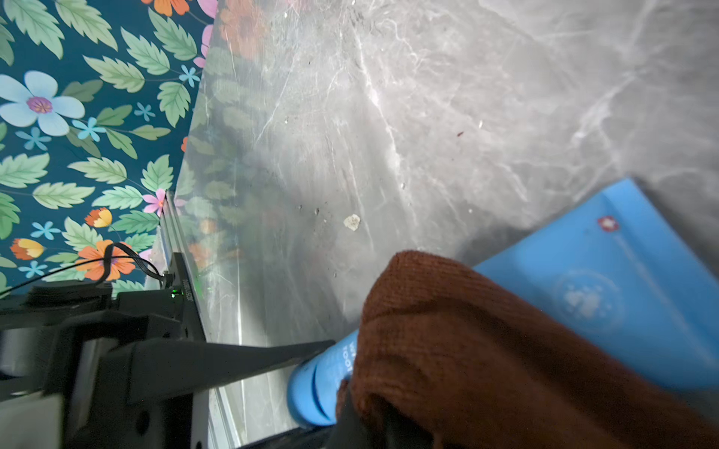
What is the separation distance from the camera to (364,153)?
14.1cm

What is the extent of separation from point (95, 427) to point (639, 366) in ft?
0.57

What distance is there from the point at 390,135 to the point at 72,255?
2.331 feet

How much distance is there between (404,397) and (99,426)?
0.12 metres

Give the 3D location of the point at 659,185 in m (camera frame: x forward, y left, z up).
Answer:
(0.063, -0.073, 0.008)

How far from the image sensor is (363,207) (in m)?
0.14

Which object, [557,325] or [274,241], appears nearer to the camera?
[557,325]

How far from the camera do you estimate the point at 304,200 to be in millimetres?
176

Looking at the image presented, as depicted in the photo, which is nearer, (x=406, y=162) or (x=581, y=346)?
(x=581, y=346)

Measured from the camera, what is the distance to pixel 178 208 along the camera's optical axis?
447 mm

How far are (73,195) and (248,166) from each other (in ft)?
1.57

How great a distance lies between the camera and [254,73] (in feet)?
0.87

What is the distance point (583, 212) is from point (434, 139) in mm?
60

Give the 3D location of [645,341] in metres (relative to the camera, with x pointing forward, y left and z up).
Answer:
(0.062, -0.067, -0.028)

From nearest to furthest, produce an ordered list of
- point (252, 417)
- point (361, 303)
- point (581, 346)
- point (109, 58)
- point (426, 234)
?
point (581, 346), point (426, 234), point (361, 303), point (252, 417), point (109, 58)

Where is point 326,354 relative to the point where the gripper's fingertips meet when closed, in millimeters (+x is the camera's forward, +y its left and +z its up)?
(26, 21, -10)

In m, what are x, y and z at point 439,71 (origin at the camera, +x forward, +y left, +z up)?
(0.114, -0.032, 0.062)

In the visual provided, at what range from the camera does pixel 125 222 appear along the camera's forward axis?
527 millimetres

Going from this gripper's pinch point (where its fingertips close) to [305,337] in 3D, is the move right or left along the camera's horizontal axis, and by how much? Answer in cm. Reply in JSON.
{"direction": "left", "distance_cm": 4.1}

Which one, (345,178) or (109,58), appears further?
(109,58)

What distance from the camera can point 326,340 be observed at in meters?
0.15

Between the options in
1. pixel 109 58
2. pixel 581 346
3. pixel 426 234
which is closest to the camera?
pixel 581 346

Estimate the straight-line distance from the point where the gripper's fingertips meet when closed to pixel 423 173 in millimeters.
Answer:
76

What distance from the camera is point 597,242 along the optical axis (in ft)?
0.23

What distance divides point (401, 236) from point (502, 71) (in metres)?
0.07

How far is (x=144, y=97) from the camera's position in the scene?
47.4 centimetres

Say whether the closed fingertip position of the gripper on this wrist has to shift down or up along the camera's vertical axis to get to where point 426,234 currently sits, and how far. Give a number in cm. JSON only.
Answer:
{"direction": "up", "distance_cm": 4.4}
